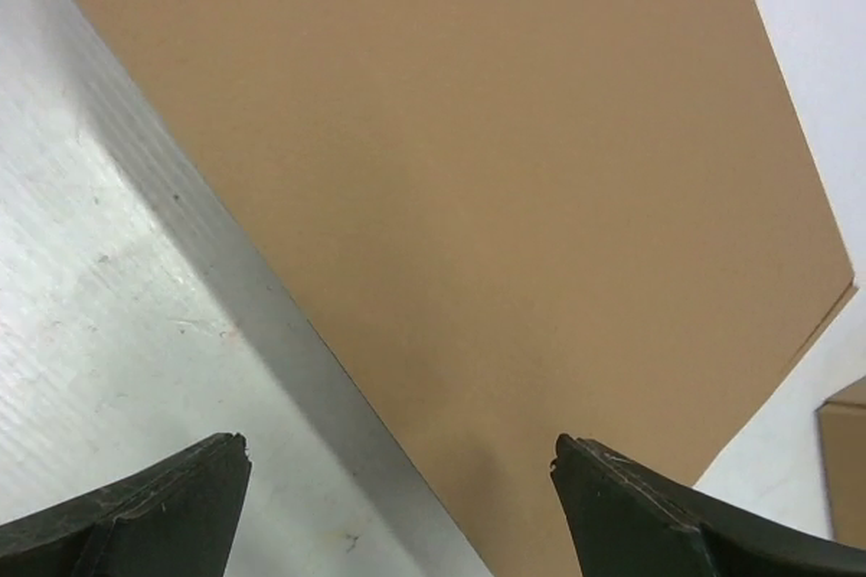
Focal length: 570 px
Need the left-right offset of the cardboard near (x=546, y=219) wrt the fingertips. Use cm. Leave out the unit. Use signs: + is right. +5.3
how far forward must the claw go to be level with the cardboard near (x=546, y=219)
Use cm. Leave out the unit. 7.7
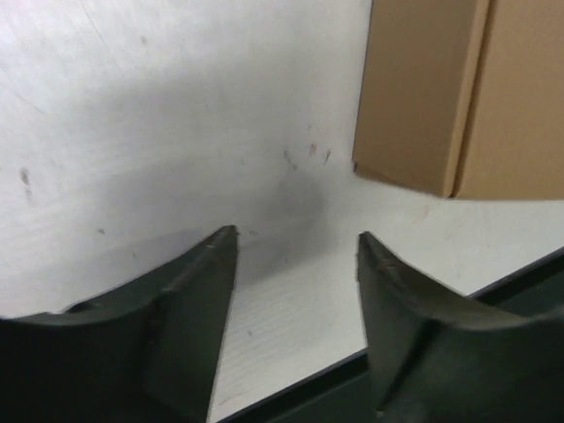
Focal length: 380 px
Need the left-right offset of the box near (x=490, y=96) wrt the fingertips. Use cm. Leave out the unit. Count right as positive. +5.9
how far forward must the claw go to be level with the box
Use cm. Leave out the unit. 1.4
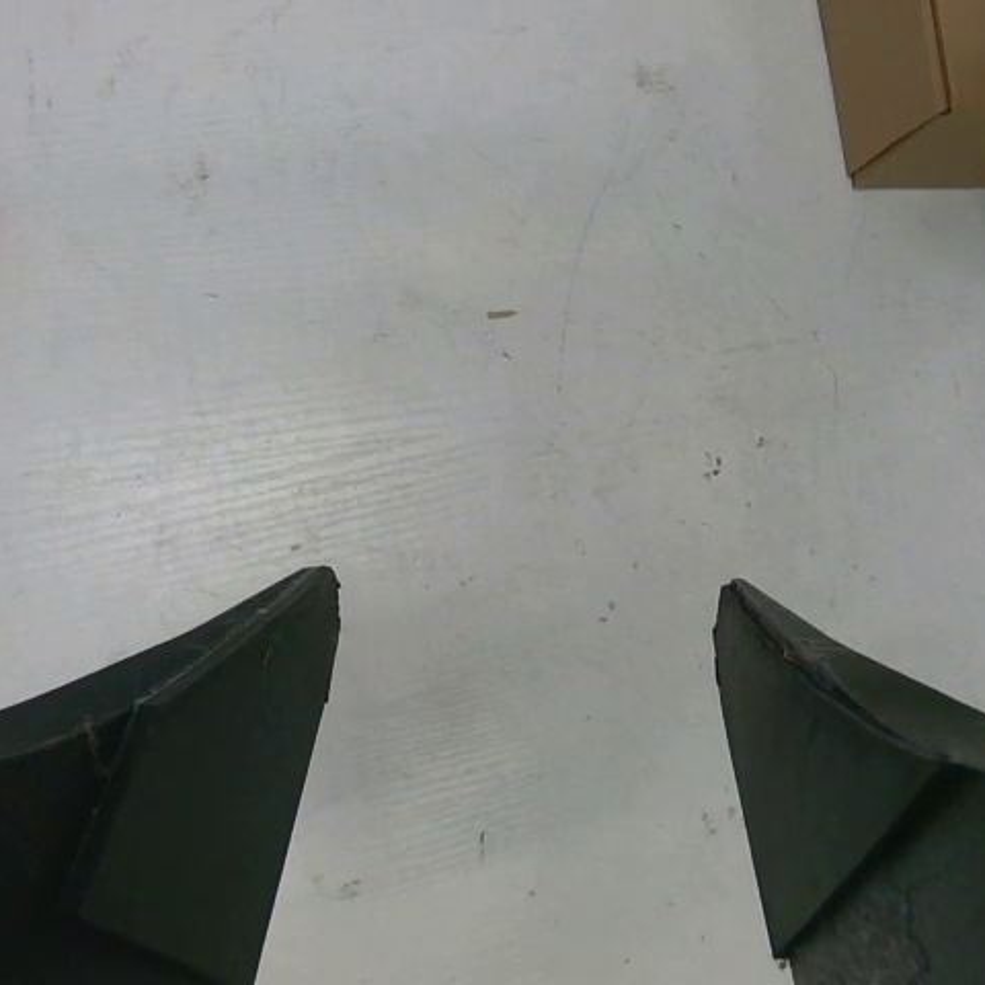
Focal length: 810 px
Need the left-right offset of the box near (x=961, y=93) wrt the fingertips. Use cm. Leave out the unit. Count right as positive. +16.6
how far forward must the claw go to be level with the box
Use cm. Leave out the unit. 25.0
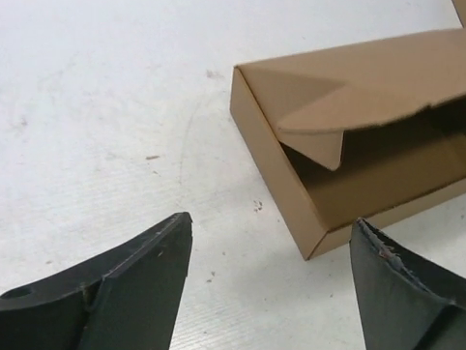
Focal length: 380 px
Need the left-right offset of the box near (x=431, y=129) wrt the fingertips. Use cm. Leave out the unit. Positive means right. +17.8
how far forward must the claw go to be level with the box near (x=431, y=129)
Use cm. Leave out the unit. 25.4
